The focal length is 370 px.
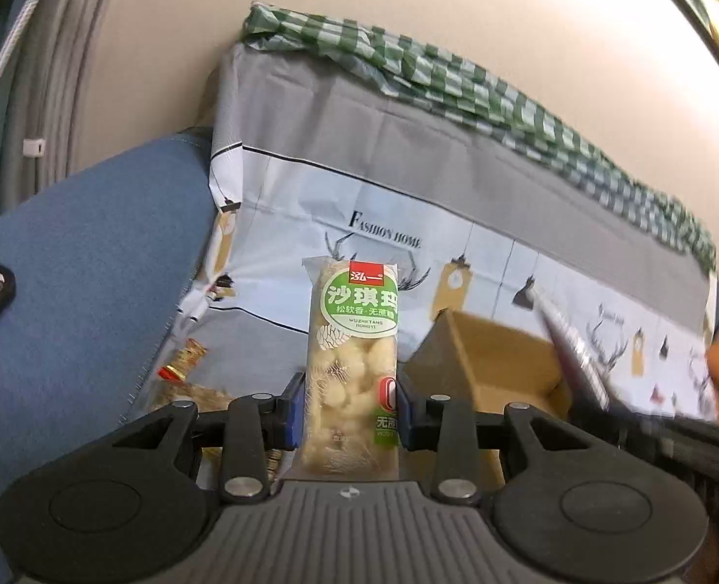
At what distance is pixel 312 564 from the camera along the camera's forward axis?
4.2 cm

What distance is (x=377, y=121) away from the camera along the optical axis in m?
0.57

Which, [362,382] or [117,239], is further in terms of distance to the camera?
[117,239]

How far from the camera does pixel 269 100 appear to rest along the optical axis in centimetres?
51.9

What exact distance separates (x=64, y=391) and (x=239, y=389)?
0.23 meters

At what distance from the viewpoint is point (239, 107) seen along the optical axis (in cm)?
48.2

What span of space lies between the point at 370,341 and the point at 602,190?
81.5 centimetres

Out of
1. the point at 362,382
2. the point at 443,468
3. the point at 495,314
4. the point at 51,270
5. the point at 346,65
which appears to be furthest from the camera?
the point at 495,314

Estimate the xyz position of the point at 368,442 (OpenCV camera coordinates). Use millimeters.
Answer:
(3, 56, 128)

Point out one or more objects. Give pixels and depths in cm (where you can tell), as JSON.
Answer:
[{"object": "blue cushion", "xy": [93, 259], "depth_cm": 22.2}, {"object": "upright sachima pack", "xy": [353, 352], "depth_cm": 14.5}, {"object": "silver packet", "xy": [572, 348]}, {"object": "draped printed cloth", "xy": [411, 187], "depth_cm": 61.0}]

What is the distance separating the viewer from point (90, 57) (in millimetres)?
533

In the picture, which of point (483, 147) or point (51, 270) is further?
point (483, 147)

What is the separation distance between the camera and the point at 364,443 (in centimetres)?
12.8

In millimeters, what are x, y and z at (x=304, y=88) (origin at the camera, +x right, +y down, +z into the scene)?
(-90, -338, 529)

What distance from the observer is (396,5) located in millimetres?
611

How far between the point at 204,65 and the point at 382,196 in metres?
0.51

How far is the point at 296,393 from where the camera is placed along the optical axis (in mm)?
118

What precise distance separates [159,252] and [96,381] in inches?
6.28
